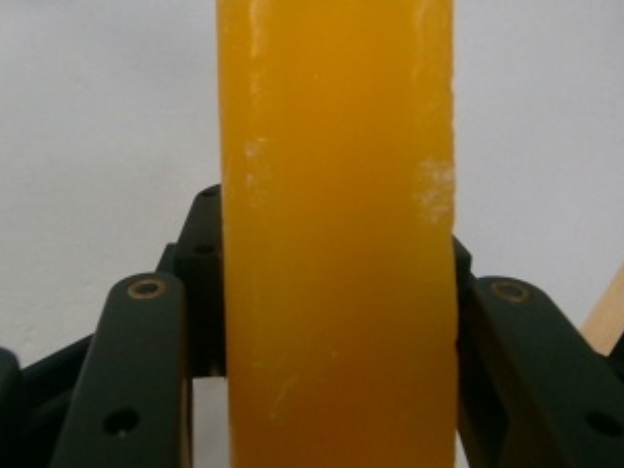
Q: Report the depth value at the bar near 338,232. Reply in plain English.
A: The depth at the bar near 338,232 is 6.9 cm.
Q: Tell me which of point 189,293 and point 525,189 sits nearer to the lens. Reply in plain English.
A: Comparing point 189,293 with point 525,189, the nearer to the camera is point 189,293.
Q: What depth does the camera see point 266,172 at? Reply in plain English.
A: In this image, the depth of point 266,172 is roughly 6.8 cm.
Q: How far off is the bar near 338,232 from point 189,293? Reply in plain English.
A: The 3D distance between point 189,293 and the bar near 338,232 comes to 3.2 cm.
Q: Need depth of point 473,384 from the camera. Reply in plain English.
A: The distance from the camera to point 473,384 is 7.7 cm.
